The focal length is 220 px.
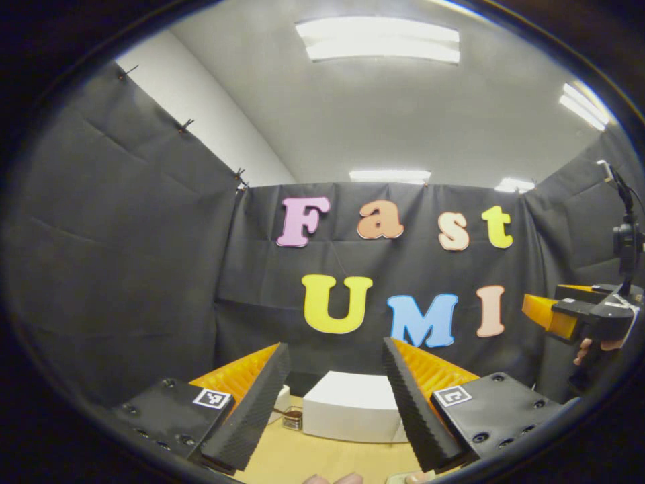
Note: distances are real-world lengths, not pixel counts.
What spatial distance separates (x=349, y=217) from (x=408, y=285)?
533 mm

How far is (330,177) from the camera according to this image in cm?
353.4

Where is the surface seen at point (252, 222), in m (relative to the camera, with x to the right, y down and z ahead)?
(-0.441, -0.143, 1.303)

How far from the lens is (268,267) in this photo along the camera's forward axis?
1158 millimetres

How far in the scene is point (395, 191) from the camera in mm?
1201

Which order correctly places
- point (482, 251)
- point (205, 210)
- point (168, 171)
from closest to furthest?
point (168, 171) → point (482, 251) → point (205, 210)

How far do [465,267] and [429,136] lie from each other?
6.726 ft

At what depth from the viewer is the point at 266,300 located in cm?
107.7

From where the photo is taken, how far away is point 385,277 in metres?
1.027

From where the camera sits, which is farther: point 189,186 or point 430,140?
point 430,140

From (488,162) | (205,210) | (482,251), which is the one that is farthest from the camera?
(488,162)

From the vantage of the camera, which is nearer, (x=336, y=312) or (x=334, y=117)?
(x=336, y=312)

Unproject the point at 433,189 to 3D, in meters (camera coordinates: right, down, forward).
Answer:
(0.663, -0.364, 1.141)

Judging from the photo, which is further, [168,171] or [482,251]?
[482,251]

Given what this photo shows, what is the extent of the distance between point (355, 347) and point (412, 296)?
16.01 inches

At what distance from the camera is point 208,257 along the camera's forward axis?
108.4 cm

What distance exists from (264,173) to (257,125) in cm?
80.0

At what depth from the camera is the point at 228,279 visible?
1139mm

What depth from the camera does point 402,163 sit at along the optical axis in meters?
2.739

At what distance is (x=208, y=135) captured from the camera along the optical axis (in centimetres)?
169.9

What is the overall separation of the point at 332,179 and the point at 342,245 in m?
2.756

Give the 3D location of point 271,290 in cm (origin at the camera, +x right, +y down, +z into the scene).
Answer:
(-27.3, 29.3, 109.8)

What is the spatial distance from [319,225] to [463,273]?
85.4cm
